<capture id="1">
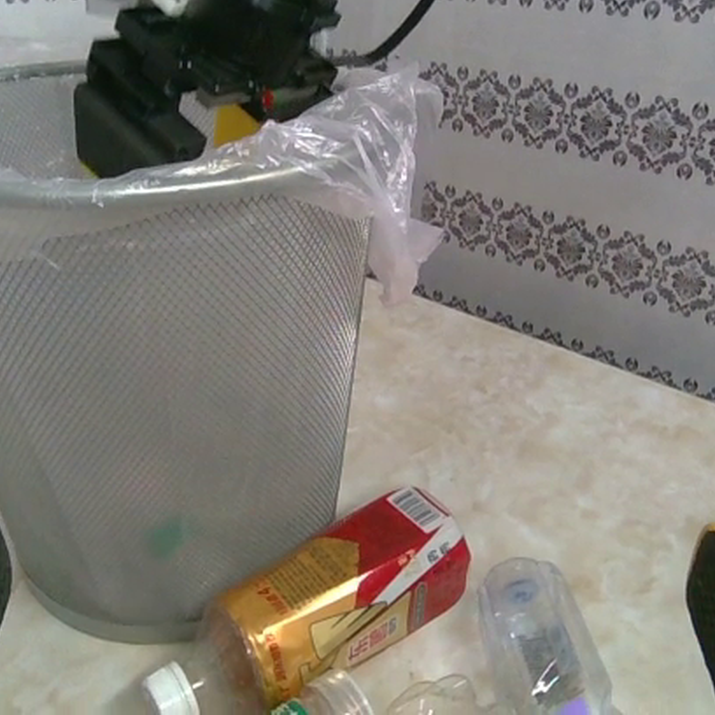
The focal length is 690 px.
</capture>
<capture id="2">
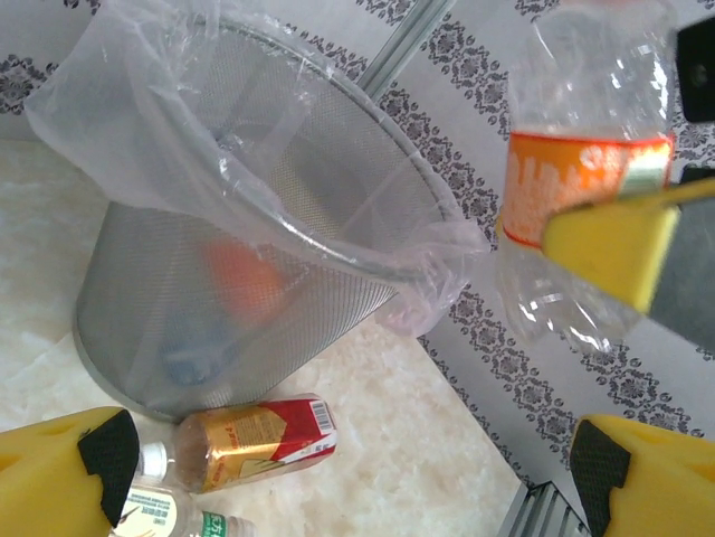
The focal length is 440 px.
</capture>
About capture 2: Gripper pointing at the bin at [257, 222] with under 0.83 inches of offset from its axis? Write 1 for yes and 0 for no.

0

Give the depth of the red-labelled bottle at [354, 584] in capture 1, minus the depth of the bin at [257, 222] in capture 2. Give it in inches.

4.9 inches

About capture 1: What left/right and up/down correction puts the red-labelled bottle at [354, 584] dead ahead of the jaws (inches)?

Right by 0.2 inches, down by 8.4 inches

